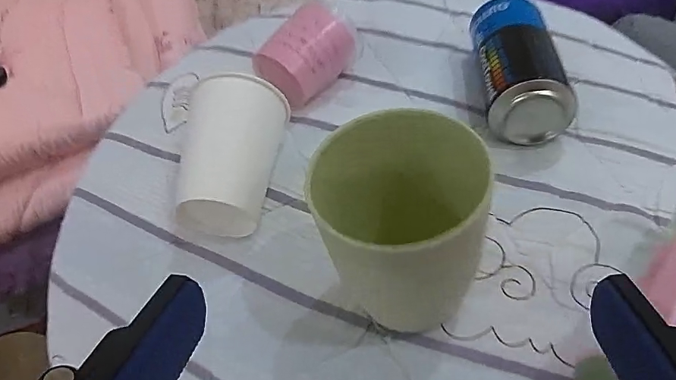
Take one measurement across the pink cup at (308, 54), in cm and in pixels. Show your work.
True span ≈ 6.0 cm
Endpoints: (280, 26), (334, 80)
Span in pixels = √((334 - 280)² + (80 - 26)²) = 76 px
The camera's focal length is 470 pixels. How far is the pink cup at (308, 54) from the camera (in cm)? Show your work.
Distance from the camera = focal length × true span / span in pixels = 470 × 6.0 / 76 = 37.1 cm
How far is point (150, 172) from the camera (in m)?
0.317
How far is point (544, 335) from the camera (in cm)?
23.3
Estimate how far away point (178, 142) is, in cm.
33.7
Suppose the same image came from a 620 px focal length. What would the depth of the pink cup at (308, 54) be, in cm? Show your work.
Distance from the camera = focal length × true span / span in pixels = 620 × 6.0 / 76 = 48.9 cm
